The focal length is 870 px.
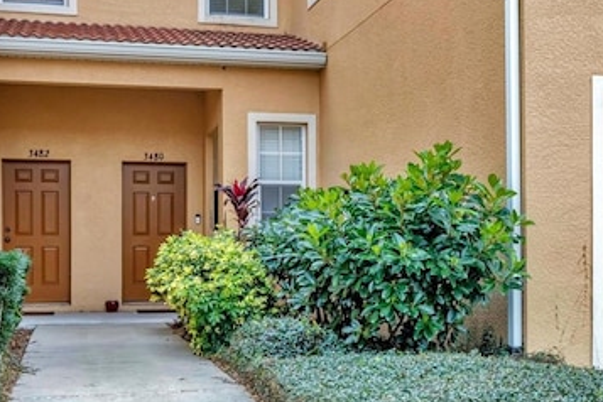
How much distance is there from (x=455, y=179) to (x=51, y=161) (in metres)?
7.78

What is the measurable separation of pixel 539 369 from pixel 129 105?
9046 mm

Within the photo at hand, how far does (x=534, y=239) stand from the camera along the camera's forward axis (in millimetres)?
6964

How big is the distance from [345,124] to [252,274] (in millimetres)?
3310

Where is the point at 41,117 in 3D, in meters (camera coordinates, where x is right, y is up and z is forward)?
(-3.73, 1.20, 13.02)

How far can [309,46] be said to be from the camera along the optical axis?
12.2 m

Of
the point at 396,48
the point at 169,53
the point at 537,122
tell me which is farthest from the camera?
the point at 169,53

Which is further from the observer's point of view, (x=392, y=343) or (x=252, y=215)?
(x=252, y=215)

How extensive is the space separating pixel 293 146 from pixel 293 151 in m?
0.07

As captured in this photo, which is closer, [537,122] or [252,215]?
[537,122]

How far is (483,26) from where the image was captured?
766cm

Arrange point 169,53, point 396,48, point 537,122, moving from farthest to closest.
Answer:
point 169,53 > point 396,48 > point 537,122

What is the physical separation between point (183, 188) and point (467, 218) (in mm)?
7445

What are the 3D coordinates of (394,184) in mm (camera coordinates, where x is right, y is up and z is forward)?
(766, 132, 7169)

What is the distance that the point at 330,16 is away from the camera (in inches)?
464

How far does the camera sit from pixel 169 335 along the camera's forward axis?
34.0 feet

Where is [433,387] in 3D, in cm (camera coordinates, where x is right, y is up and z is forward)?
(76, -107, 496)

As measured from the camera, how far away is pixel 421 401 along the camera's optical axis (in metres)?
4.60

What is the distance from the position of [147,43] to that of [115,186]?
2626 mm

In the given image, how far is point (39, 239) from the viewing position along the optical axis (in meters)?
13.1

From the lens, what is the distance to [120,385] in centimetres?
716

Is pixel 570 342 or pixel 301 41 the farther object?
pixel 301 41

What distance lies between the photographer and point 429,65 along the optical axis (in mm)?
8824
